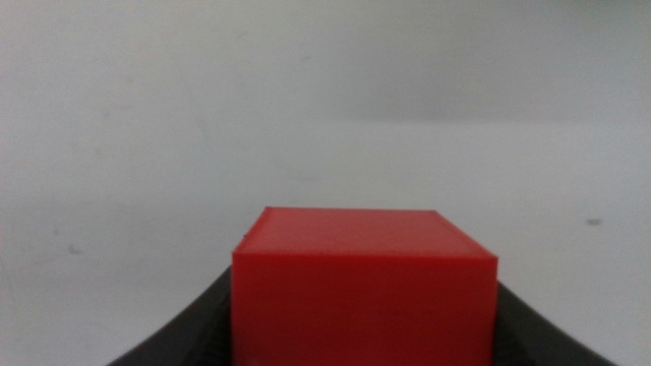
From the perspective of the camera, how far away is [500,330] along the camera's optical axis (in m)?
0.090

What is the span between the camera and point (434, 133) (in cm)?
21.3

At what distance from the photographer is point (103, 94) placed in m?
0.212

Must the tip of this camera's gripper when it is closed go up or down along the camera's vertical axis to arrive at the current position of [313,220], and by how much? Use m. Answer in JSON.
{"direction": "up", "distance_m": 0.021}

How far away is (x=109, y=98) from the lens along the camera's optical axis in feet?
0.696

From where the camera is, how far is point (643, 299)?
8.51 inches

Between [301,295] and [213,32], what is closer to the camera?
[301,295]

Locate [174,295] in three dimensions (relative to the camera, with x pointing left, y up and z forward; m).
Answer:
(0.068, -0.052, 0.217)

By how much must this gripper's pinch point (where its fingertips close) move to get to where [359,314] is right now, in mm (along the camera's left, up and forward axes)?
(0, 8, -35)

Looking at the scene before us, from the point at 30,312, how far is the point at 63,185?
63 mm

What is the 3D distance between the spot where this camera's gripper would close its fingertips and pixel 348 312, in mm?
36

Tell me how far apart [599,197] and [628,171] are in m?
0.018

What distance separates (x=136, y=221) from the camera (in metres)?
0.215

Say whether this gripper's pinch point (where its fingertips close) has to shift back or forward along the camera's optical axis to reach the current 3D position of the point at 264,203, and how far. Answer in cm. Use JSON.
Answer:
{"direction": "forward", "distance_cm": 9.5}

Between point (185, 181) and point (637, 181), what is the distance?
20.9 centimetres

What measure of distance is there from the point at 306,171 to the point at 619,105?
0.482 feet

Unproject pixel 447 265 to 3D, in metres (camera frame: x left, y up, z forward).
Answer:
(-0.025, -0.016, 0.090)

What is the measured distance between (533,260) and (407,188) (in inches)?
2.68

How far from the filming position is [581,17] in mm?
210

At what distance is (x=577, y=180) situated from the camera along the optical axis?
0.214 m

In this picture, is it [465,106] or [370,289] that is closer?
[370,289]

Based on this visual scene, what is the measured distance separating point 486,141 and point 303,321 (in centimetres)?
15.8

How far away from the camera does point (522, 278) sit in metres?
0.216

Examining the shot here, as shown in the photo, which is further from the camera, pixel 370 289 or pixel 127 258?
pixel 127 258

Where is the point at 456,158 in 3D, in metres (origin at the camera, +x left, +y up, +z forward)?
(-0.064, 0.013, 0.213)
